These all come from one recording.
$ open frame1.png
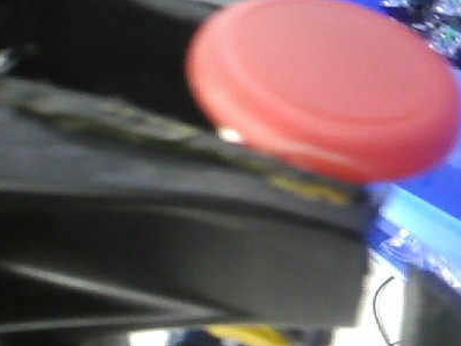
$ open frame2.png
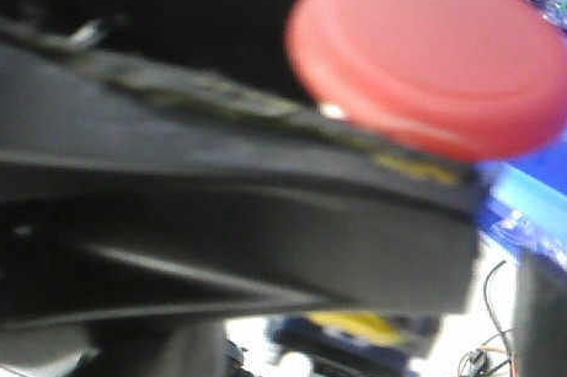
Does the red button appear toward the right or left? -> right
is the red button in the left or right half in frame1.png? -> right
